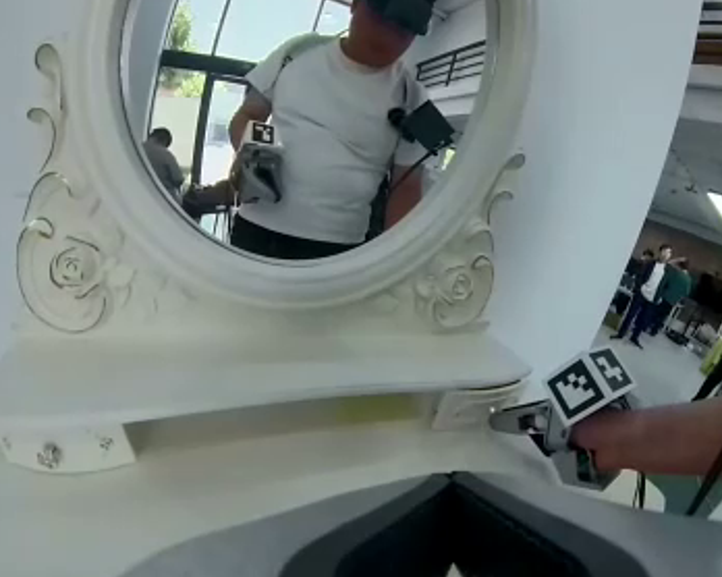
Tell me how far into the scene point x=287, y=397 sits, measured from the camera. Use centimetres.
Around 35.8 centimetres.
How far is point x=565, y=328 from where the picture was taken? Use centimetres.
Around 74.8 centimetres.
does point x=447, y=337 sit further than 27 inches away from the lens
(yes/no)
No.
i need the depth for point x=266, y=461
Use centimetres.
Around 36.2 centimetres.
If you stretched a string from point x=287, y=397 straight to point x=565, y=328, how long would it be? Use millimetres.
Around 763 millimetres.
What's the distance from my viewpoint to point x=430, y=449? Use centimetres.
Around 41.2 centimetres.
